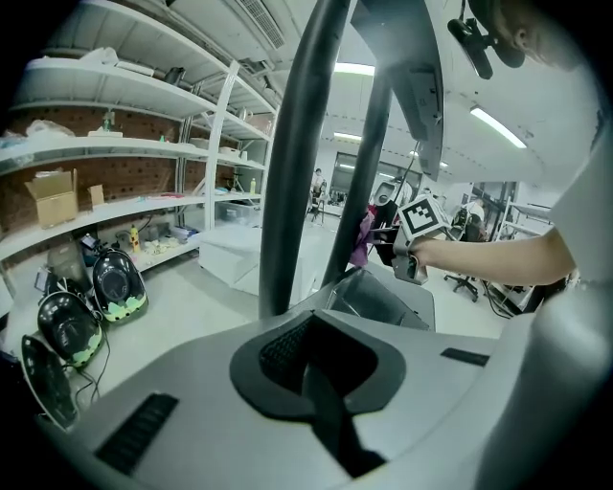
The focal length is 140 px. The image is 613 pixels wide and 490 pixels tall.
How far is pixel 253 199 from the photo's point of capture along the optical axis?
84.76 inches

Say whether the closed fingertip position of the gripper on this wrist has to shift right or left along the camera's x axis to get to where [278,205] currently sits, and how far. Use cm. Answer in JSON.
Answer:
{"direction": "left", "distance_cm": 4.1}

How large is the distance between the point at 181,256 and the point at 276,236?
1681mm

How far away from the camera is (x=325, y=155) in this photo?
17.377 feet

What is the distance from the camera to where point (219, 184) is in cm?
193.2

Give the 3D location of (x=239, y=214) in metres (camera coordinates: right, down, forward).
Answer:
(-0.918, -0.339, 1.793)

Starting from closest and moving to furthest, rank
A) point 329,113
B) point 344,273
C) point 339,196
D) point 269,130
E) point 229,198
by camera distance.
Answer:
point 344,273
point 229,198
point 269,130
point 329,113
point 339,196

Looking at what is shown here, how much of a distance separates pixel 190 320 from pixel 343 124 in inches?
199.86

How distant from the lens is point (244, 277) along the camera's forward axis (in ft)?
3.724

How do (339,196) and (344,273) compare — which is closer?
(344,273)

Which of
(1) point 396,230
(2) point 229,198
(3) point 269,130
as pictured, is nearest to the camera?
(1) point 396,230

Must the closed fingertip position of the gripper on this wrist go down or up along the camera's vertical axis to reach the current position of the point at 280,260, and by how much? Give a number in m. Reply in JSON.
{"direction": "up", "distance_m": 0.029}

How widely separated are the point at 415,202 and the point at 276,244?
0.824ft

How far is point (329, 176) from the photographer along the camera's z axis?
18.080ft

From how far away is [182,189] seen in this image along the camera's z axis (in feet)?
4.402

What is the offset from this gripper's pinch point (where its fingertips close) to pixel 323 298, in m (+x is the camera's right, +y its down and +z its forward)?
(0.017, 0.049, 0.135)

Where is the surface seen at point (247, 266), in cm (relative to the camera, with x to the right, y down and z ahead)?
(-51.8, 22.0, 115.0)

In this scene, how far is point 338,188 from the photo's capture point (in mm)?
5602

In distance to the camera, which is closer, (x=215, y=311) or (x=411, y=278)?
(x=411, y=278)

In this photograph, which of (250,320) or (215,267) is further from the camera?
(215,267)

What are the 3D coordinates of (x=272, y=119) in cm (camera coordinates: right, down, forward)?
(-54.4, -179.6, 173.1)

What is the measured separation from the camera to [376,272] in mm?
386

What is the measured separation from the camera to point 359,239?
337 mm

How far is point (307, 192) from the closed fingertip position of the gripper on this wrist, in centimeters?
11.7

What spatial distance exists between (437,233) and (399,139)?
4834mm

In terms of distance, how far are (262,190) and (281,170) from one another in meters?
2.212

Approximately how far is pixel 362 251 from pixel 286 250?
0.237 metres
